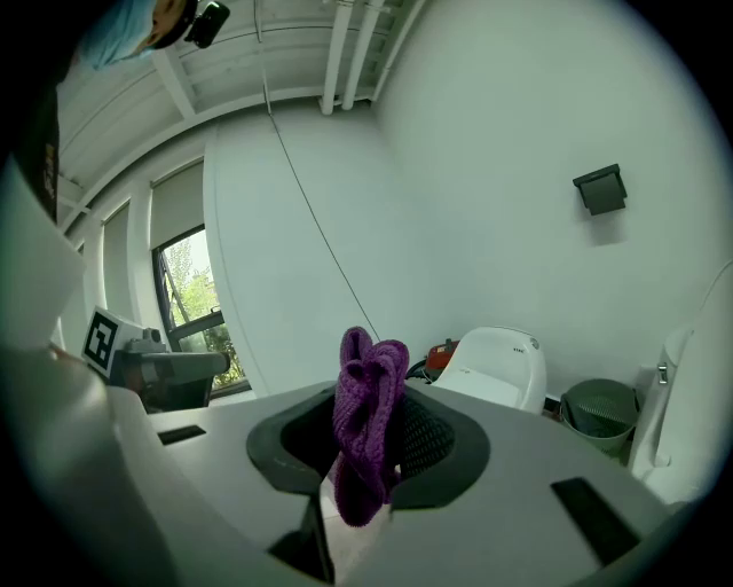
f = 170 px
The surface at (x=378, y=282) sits 47.2 inches from the camera.
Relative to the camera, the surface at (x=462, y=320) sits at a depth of 48.7 inches.
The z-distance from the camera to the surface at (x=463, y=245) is 40.1 inches.
